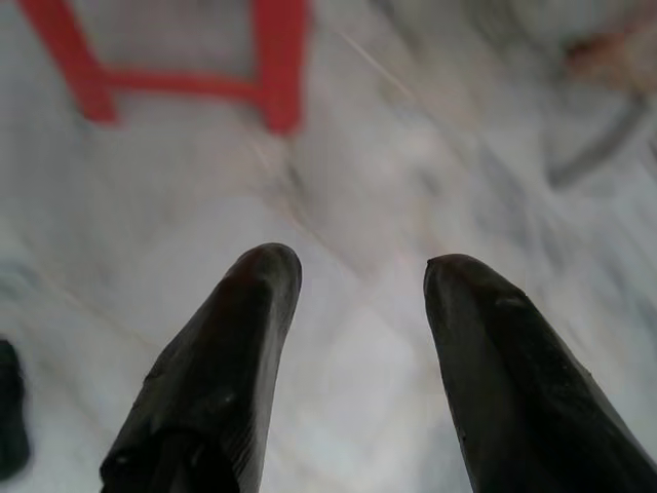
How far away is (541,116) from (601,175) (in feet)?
0.53

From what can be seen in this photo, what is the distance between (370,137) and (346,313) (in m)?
0.32

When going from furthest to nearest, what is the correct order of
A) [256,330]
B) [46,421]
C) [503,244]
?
[503,244] > [46,421] > [256,330]

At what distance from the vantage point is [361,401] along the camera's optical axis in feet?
2.15

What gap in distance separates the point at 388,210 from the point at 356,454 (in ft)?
1.32

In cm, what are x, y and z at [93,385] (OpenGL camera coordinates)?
(-33.4, -21.2, -59.9)

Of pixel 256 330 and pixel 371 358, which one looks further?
pixel 371 358

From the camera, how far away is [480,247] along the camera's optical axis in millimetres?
748

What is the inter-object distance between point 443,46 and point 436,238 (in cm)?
38.3

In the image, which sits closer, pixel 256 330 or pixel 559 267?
pixel 256 330

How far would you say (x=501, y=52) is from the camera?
816 millimetres

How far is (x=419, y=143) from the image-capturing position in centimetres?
76.9

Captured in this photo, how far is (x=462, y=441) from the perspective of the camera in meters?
0.08

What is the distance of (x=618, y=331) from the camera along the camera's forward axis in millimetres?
766

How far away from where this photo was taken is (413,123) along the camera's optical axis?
2.539 feet

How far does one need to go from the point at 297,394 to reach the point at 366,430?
12.6 centimetres

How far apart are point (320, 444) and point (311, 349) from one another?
14.4 cm

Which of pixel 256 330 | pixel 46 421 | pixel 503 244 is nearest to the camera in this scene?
pixel 256 330

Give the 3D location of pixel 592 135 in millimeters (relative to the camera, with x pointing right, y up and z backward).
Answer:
(531, 206, -813)

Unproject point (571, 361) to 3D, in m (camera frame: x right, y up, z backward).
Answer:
(0.037, -0.018, -0.061)

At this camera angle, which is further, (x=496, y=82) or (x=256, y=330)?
(x=496, y=82)

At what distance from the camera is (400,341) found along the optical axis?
0.68 m

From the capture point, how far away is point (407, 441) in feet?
2.16
